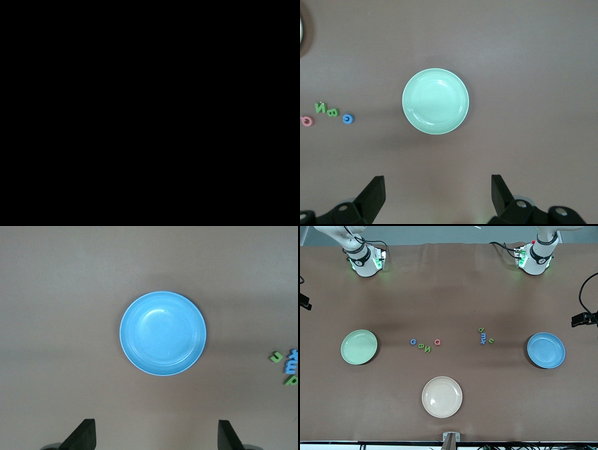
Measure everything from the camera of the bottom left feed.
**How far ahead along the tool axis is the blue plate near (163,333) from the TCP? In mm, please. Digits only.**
343

